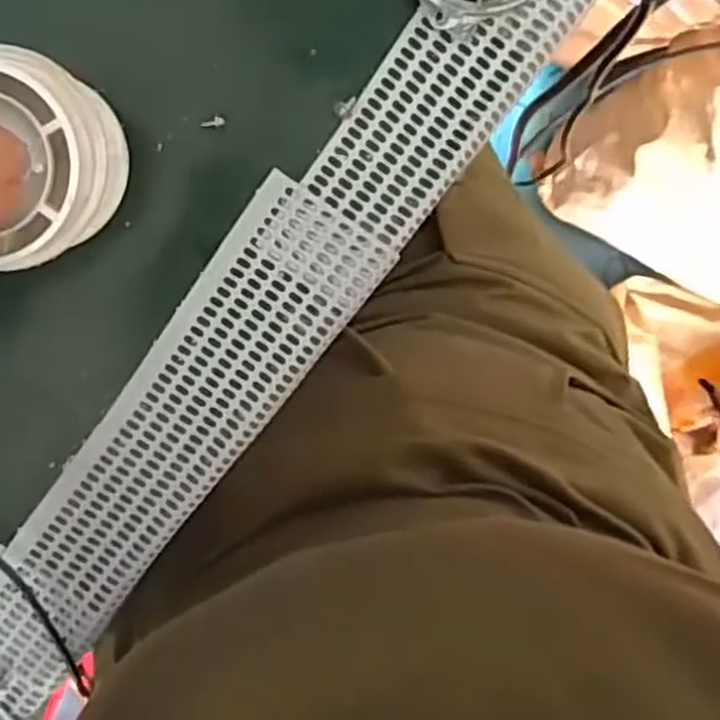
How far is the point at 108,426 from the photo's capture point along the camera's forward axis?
295 mm

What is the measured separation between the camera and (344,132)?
0.285 meters

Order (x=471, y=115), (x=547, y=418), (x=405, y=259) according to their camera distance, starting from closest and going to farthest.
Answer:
(x=471, y=115) → (x=547, y=418) → (x=405, y=259)

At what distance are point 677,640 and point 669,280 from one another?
0.857 meters

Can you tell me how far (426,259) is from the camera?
1.472 feet

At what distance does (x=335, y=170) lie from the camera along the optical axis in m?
0.288

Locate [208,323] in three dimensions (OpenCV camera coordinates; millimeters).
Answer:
(-59, -14, 293)

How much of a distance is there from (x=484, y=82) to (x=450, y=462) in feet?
0.520

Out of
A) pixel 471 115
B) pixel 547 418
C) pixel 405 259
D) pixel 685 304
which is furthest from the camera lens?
pixel 685 304

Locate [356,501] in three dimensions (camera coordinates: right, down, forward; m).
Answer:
(-0.005, 0.060, 0.352)

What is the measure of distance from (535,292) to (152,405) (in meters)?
0.248

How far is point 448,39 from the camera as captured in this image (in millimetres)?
284

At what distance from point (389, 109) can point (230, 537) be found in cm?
19.7

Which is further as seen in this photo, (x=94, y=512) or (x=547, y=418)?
(x=547, y=418)

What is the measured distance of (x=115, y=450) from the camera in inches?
11.71

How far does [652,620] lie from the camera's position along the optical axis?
0.225 m

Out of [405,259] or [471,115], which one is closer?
[471,115]

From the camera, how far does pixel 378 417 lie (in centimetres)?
37.1

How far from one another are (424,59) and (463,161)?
0.128 ft

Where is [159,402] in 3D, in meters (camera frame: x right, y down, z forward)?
(-0.078, 0.016, 0.296)

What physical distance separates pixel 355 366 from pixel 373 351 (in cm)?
1.2

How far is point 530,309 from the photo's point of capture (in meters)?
0.465
